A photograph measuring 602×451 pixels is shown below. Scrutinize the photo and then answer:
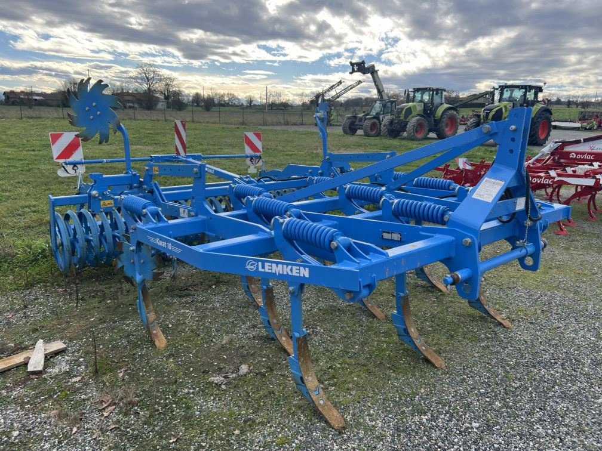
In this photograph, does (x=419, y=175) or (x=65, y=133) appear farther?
(x=65, y=133)

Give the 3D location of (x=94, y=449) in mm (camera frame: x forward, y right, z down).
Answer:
(2473, -1137, 1232)

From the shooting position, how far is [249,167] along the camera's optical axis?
6758mm

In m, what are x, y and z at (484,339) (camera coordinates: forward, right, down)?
(3.69, 1.51, 0.93)

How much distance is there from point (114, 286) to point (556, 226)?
6.54 meters

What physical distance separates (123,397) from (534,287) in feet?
13.3

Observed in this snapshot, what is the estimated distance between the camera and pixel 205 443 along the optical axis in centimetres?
251

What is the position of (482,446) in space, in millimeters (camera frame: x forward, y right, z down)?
(2502, 1007, 1230)

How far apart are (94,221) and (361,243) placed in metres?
3.28

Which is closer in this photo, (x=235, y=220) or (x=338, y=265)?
(x=338, y=265)

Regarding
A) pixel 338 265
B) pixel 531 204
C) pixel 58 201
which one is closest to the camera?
pixel 338 265

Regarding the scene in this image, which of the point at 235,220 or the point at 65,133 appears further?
the point at 65,133

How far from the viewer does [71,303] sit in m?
4.23

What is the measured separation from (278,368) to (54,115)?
31226 mm

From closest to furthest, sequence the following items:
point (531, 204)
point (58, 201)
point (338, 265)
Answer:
1. point (338, 265)
2. point (531, 204)
3. point (58, 201)

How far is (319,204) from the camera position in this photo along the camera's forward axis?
4.27 meters

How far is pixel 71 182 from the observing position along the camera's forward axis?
9844 mm

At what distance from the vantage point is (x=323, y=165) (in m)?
5.77

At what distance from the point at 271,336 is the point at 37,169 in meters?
9.90

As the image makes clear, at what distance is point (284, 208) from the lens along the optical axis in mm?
3516

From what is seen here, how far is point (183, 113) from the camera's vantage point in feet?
129

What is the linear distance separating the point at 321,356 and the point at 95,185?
3039 millimetres

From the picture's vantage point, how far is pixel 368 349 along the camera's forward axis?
3.51m
